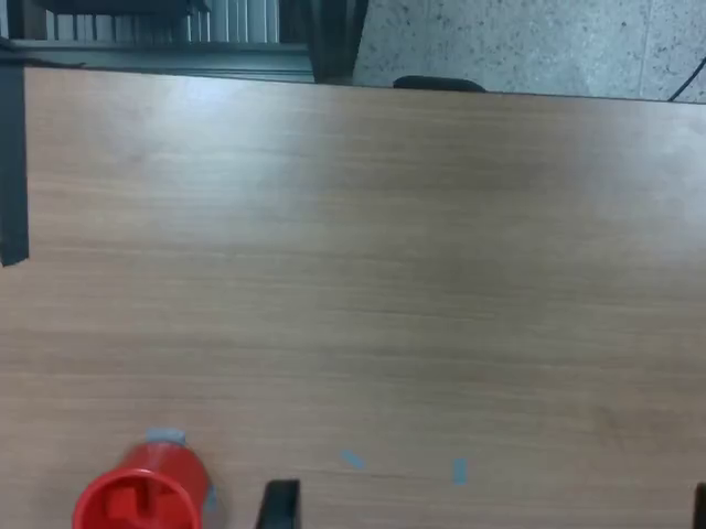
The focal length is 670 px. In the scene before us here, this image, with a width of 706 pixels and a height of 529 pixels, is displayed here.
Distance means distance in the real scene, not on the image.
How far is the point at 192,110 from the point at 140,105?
0.133 ft

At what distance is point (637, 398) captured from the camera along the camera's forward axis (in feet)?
1.906

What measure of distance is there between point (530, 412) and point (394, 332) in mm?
137

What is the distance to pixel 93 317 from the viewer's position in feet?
1.835

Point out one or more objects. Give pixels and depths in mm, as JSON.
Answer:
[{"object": "red bin", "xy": [138, 501], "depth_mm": 559}]

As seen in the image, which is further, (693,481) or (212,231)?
(693,481)

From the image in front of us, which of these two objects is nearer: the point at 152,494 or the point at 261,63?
the point at 152,494

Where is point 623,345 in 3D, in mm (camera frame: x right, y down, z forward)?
(230, 67, 574)

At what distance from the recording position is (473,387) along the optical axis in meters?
0.576

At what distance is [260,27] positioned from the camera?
105.4 cm

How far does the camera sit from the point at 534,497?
1.940ft

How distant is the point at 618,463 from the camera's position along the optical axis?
1.932ft

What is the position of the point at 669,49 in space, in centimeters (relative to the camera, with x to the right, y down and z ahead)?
(56.0, -38.5, 120.4)

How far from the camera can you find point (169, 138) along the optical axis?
54.0 cm

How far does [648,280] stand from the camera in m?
0.567

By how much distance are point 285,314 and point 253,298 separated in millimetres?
30

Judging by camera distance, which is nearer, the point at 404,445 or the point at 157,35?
the point at 404,445

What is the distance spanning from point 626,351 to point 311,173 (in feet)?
0.997
